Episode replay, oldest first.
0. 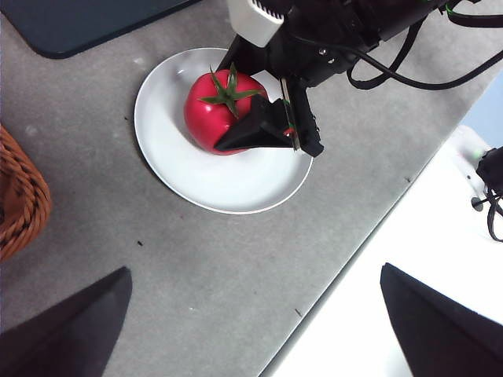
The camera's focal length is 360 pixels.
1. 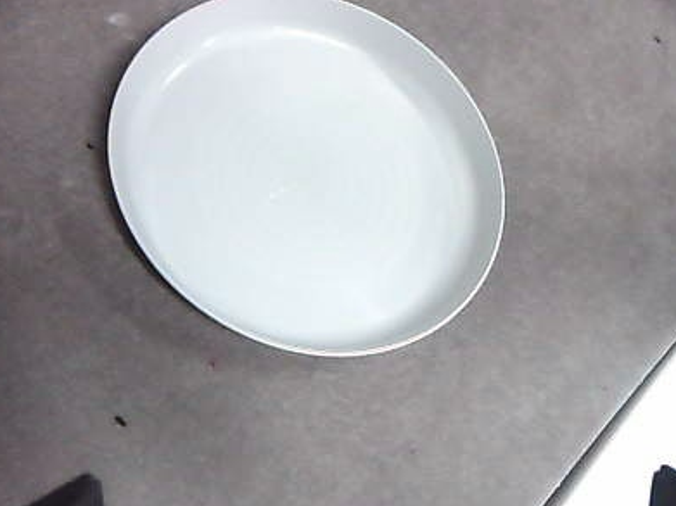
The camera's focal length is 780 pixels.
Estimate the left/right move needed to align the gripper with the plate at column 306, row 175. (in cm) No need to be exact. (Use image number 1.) left: 4
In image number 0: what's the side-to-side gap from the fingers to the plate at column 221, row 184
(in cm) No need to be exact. left: 4
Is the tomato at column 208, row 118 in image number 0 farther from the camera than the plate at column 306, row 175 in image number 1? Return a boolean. False
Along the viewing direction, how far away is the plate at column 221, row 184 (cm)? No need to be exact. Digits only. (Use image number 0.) 35
